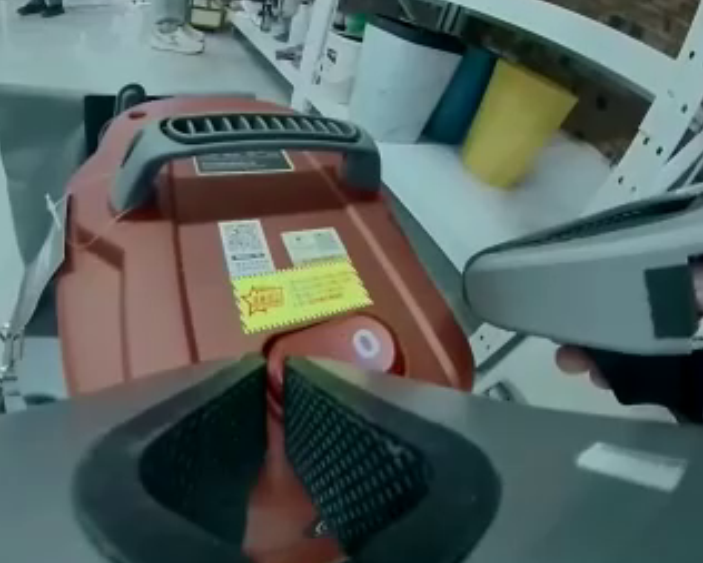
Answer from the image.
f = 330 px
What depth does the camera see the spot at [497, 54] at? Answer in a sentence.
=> The distance from the camera to the spot at [497, 54] comes out to 32.0 inches.
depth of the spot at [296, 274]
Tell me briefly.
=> The depth of the spot at [296, 274] is 5.6 inches.
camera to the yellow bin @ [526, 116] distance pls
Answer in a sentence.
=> The camera is separated from the yellow bin @ [526, 116] by 27.1 inches.
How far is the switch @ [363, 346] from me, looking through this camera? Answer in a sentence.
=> Along the camera's viewing axis, the switch @ [363, 346] is 5.3 inches out.
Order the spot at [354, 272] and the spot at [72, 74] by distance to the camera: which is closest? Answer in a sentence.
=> For the spot at [354, 272] versus the spot at [72, 74], closer to the camera is the spot at [354, 272].
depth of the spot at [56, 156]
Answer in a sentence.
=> In this image, the depth of the spot at [56, 156] is roughly 8.4 inches.
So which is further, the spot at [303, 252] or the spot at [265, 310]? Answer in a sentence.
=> As for the spot at [303, 252] and the spot at [265, 310], the farther away is the spot at [303, 252].
